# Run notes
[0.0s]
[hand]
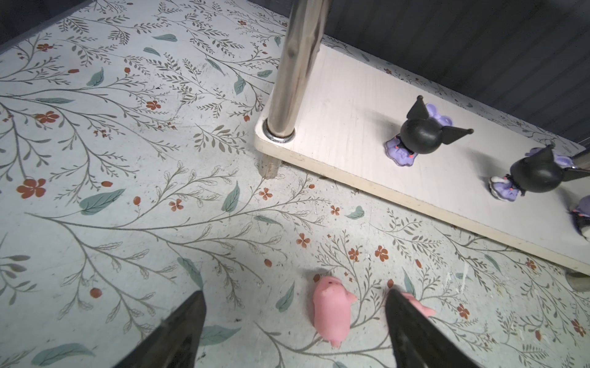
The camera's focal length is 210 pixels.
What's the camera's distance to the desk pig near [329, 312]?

Maybe 0.167 m.

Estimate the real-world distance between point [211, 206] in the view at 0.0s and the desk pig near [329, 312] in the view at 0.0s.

About 0.140 m.

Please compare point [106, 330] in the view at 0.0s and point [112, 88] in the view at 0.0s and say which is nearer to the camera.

Point [106, 330] in the view at 0.0s, by the look of it.

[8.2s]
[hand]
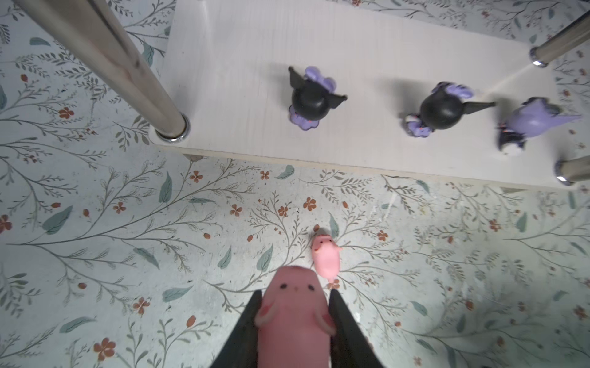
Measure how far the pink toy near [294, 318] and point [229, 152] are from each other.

~0.159 m

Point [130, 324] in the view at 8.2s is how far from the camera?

0.215 m or so.

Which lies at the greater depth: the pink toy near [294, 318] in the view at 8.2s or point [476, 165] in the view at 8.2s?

Point [476, 165] in the view at 8.2s lies farther out.

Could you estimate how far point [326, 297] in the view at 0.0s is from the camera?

Roughly 0.171 m.

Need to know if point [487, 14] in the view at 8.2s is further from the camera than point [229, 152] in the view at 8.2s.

yes

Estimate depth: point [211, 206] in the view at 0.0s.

Looks like 0.207 m.

